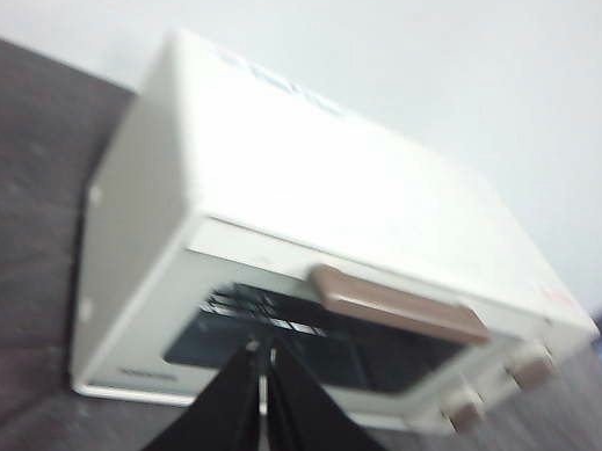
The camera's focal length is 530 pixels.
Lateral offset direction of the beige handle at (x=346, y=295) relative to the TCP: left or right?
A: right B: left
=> A: right
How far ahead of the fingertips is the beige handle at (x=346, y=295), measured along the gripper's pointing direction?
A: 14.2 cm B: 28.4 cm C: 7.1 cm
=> A: 14.2 cm
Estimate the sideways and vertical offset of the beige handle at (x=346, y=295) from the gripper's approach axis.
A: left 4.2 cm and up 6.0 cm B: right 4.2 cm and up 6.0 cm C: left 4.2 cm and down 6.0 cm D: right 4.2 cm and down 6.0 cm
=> D: right 4.2 cm and down 6.0 cm
